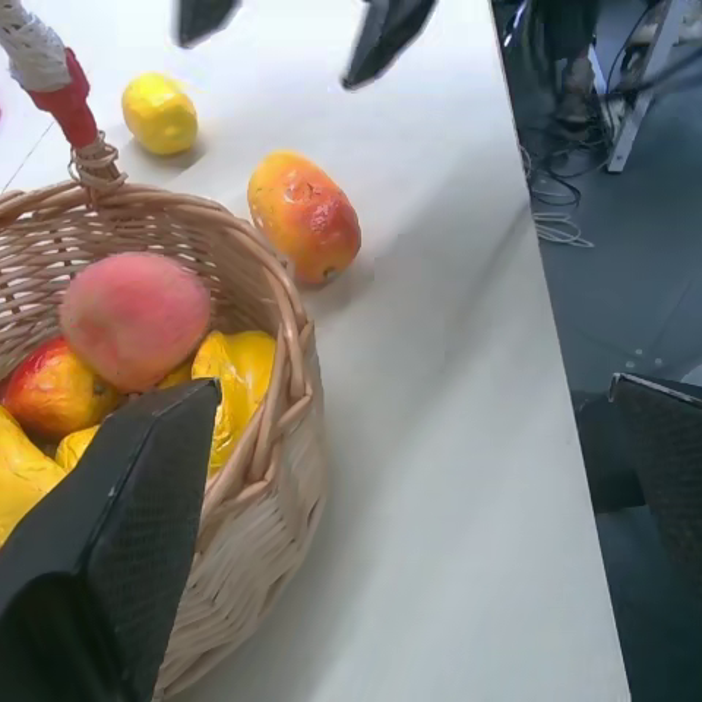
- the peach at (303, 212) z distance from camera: 33 centimetres
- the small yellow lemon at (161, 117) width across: 6 centimetres
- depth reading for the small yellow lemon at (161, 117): 43 centimetres
